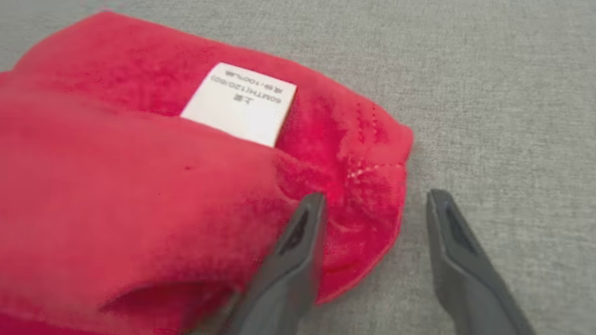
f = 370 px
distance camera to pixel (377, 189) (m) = 0.107
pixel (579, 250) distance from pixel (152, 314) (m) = 0.109
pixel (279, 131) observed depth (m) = 0.124
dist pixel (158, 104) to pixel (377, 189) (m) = 0.082
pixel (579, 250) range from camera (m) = 0.087
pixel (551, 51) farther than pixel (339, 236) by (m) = 0.023
